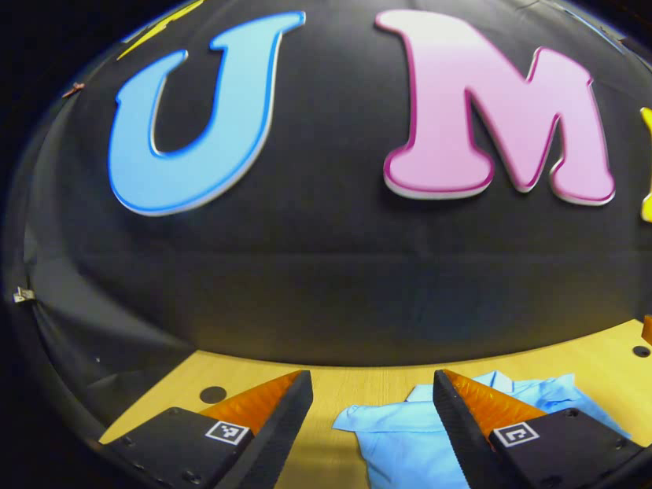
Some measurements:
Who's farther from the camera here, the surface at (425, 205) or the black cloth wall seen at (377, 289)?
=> The black cloth wall seen at (377, 289)
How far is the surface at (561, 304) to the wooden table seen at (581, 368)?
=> 16.5 cm
